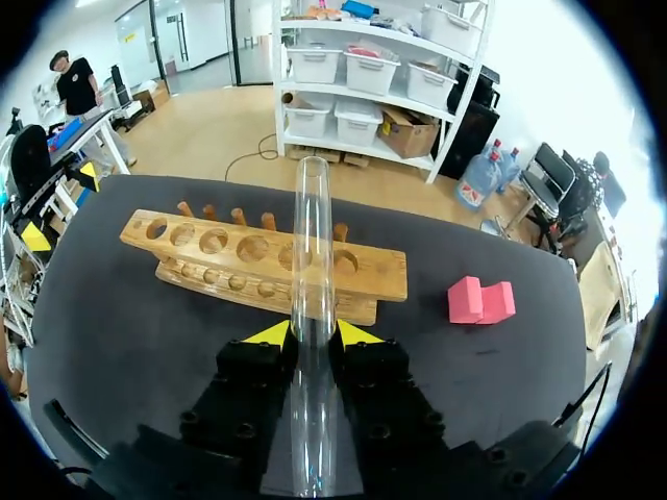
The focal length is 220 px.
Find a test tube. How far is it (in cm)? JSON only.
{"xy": [311, 311], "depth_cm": 9.9}
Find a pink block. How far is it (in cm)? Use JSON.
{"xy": [479, 300], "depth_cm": 17.8}
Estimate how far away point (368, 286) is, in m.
0.132
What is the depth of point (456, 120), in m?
1.015
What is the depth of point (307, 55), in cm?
86.9
